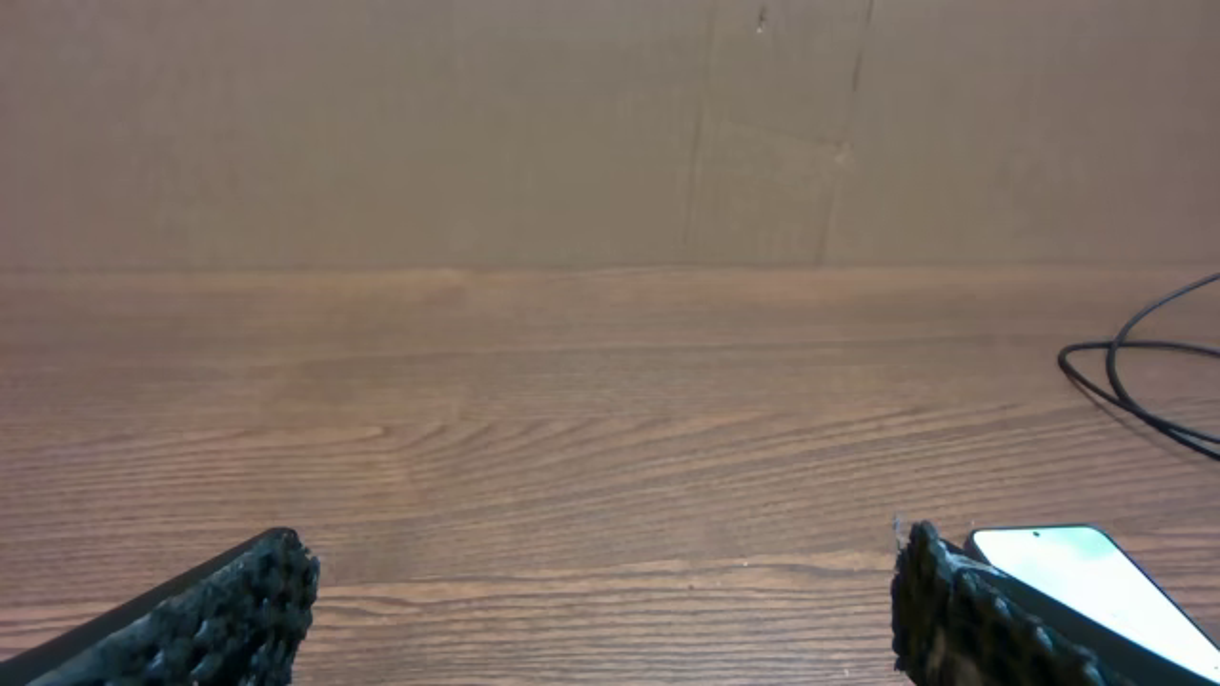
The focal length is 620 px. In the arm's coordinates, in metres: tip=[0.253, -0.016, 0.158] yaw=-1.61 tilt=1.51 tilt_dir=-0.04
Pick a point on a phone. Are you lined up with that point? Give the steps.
Phone: at (1064, 561)
Going straight down, the gripper lands: below the image
Gap right in the image ≈ 0.234 m
Gap up in the image ≈ 0.148 m
Image right, in the arm's axes = (cos(yaw), sin(yaw)) = (cos(-1.61), sin(-1.61)) = (-0.039, -0.999)
Image up, in the arm's axes = (-sin(yaw), cos(yaw)) = (0.999, -0.039)
Move = gap right × image right + gap up × image up = 0.234 × (-0.039, -0.999) + 0.148 × (0.999, -0.039) = (0.139, -0.240) m
New position = tip + move = (0.253, -0.016) + (0.139, -0.240) = (0.392, -0.256) m
Length of the move = √(0.139² + (-0.240)²) = 0.277 m
Lined up (within 0.02 m)? 0.277 ≥ 0.02, so no
